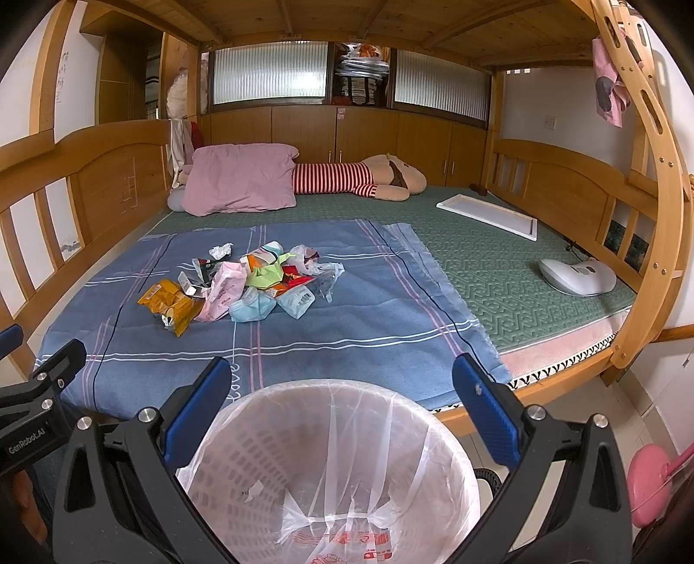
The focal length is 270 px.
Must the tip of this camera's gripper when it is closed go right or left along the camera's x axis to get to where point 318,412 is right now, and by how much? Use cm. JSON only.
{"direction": "left", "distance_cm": 3.1}

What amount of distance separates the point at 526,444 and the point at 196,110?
178.9 cm

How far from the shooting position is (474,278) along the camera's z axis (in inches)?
25.11

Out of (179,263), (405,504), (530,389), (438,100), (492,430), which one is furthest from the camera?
(438,100)

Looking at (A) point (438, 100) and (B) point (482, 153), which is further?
(B) point (482, 153)

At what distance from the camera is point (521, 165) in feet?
4.098

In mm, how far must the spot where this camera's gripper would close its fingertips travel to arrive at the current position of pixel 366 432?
207

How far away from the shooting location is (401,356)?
415 mm

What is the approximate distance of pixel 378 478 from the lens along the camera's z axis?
28.5 centimetres

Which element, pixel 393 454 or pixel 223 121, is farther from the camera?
pixel 223 121

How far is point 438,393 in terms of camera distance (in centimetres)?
35.9

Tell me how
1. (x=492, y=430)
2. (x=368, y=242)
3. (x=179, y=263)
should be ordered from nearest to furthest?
(x=492, y=430)
(x=179, y=263)
(x=368, y=242)

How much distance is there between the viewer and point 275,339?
0.434 meters

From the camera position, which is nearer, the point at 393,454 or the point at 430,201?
the point at 393,454

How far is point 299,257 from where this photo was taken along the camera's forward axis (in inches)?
23.10

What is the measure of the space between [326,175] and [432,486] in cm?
125.1

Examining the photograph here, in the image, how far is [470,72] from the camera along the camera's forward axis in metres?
1.262

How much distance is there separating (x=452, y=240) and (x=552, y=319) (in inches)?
17.33

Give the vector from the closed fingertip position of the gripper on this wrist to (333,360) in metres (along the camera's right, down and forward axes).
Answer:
(-0.017, 0.086, 0.275)

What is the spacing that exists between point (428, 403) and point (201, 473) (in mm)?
310

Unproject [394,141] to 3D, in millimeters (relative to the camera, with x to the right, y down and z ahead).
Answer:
(312, -873, 1483)

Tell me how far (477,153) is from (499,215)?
27.93 inches

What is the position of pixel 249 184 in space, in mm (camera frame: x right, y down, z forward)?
(-394, -408, 1017)

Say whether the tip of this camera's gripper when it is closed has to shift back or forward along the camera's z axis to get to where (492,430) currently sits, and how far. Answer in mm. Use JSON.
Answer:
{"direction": "back", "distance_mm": 57}

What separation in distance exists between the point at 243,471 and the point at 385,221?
886mm

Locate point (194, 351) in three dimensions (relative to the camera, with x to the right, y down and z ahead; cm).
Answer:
(-25.3, 11.9, 39.3)

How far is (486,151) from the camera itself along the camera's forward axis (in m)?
1.534
